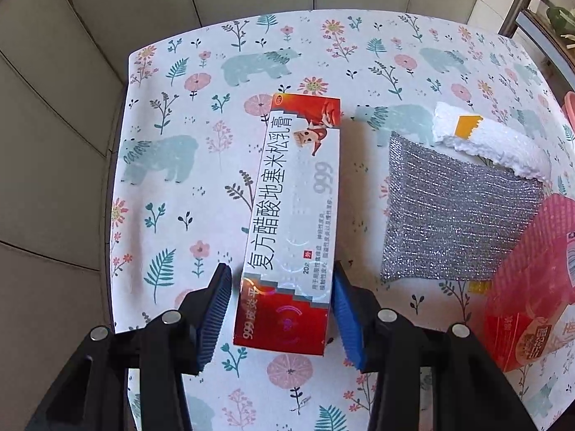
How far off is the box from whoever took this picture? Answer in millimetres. 109 millimeters.
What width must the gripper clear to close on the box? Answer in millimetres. 38 millimeters.
